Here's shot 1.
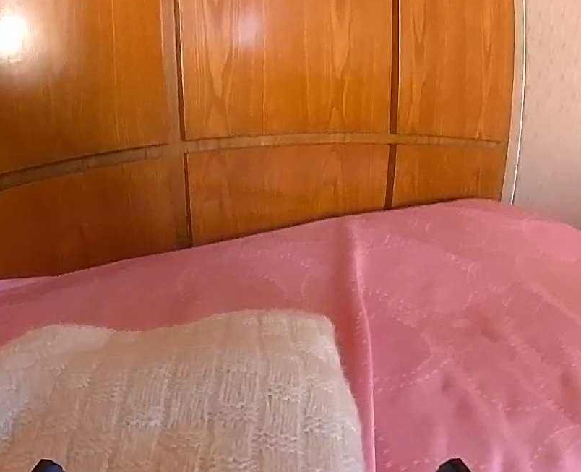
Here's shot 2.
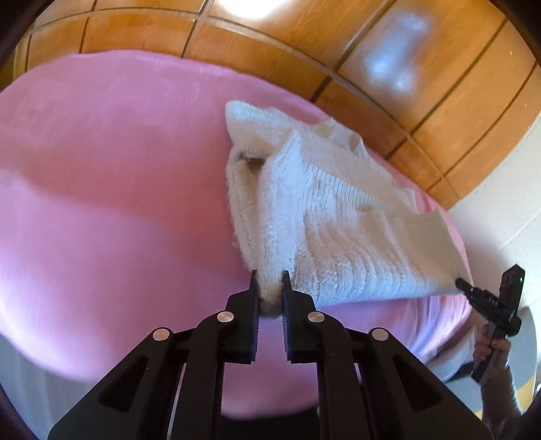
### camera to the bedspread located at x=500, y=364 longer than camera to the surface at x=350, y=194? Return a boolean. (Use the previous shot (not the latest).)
False

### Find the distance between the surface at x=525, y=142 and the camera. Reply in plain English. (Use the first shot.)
In camera coordinates, the surface at x=525, y=142 has a depth of 936mm.

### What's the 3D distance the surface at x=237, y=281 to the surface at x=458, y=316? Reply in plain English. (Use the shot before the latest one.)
The distance from the surface at x=237, y=281 to the surface at x=458, y=316 is 242mm.

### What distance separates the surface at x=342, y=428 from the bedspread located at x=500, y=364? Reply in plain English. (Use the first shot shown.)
The direct distance between the surface at x=342, y=428 and the bedspread located at x=500, y=364 works out to 274mm.

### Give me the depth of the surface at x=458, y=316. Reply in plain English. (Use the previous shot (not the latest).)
The z-distance from the camera to the surface at x=458, y=316 is 452mm.

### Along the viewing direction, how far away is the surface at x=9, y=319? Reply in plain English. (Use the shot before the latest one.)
The estimated depth of the surface at x=9, y=319 from the camera is 419mm.

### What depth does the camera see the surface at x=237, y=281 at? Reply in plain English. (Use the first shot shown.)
The camera depth at the surface at x=237, y=281 is 482mm.

